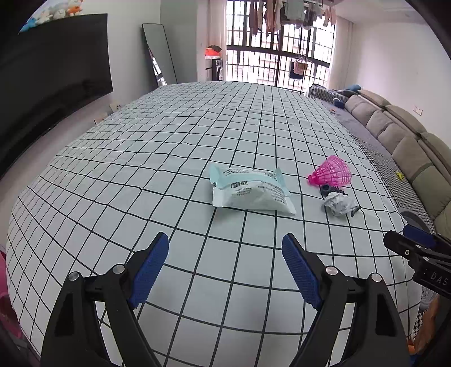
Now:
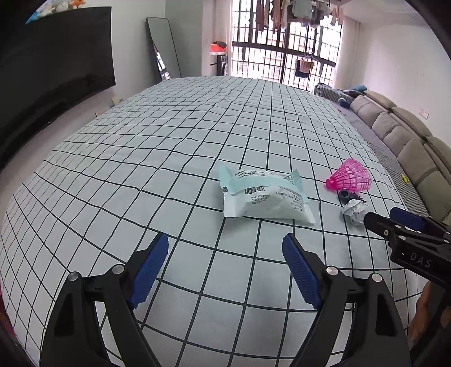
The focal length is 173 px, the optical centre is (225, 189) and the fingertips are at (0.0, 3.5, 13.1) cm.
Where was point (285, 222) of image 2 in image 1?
[268, 212]
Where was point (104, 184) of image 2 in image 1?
[109, 185]
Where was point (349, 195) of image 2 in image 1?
[330, 189]
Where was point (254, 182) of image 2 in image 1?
[239, 178]
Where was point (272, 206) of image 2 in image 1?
[255, 198]
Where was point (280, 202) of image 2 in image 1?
[261, 194]
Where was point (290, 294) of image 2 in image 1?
[272, 273]
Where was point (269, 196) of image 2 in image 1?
[251, 189]
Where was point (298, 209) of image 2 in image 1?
[279, 201]
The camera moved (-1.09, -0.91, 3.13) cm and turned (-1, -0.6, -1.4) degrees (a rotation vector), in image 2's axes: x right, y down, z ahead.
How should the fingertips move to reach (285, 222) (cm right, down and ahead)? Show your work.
Same point in image 1: (268, 212)
Lens distortion: too large to triangulate
Estimated depth ~ 18.5 cm
Right of the camera ~ 6.7 cm
Down from the camera ~ 3.7 cm
From the fingertips = (right, down, depth) - fingertips = (6.7, 3.7, 18.5) - (0.0, 3.5, 13.1) = (6.7, 0.2, 5.4) cm
Between the fingers? no
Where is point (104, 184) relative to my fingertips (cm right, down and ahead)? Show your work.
Same point in image 1: (109, 185)
Lens distortion: too large to triangulate
Estimated depth ~ 21.4 cm
Right of the camera ~ -18.2 cm
Down from the camera ~ -0.7 cm
From the fingertips = (right, down, depth) - fingertips = (-18.2, -0.7, 21.4) - (0.0, 3.5, 13.1) = (-18.2, -4.2, 8.3) cm
Between the fingers? no
